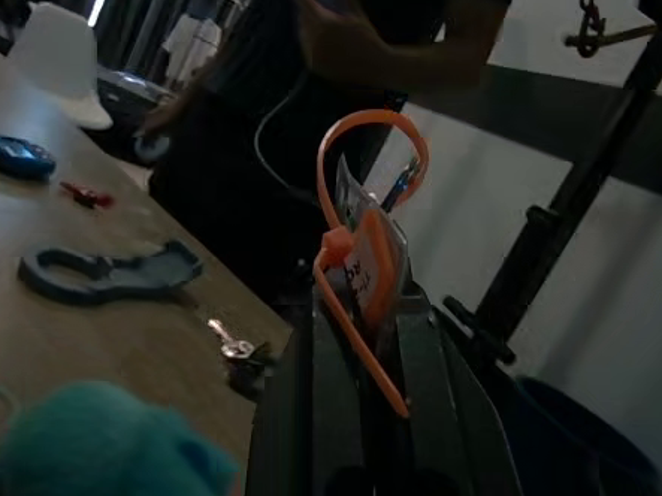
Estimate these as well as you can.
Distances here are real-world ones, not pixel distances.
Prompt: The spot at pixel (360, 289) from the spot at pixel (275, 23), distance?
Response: Straight line: 86.2 cm.

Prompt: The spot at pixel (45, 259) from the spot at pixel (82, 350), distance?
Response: Straight line: 11.1 cm.

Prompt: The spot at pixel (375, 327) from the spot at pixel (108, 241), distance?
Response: Straight line: 50.7 cm.

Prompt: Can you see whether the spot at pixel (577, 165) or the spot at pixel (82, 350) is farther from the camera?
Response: The spot at pixel (577, 165).

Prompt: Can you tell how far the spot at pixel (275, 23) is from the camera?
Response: 87.6 cm or so.

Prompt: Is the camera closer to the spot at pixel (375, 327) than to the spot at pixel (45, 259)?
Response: yes

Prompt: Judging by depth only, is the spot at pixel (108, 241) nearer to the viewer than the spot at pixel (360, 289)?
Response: no

